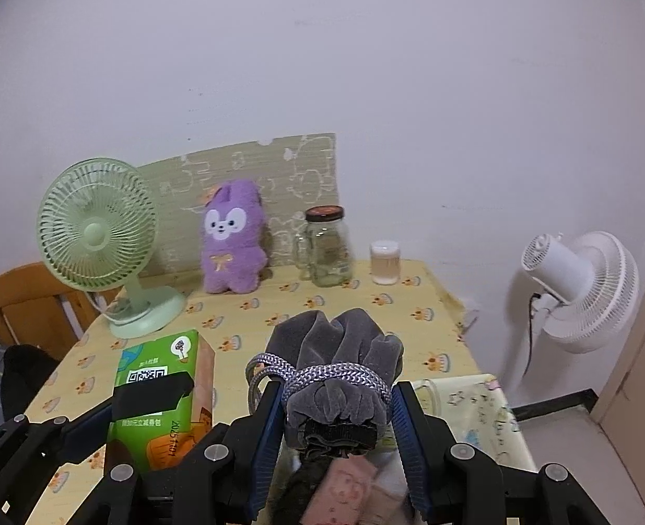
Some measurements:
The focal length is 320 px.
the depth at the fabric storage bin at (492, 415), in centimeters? 19.9 centimeters from the camera.
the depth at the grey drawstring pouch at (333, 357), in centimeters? 10.7 centimeters from the camera.
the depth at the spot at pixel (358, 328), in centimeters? 12.0 centimeters from the camera.
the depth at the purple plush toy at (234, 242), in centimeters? 58.5 centimeters from the camera.
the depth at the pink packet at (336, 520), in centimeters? 16.4 centimeters from the camera.
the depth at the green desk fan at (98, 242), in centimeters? 39.4 centimeters from the camera.
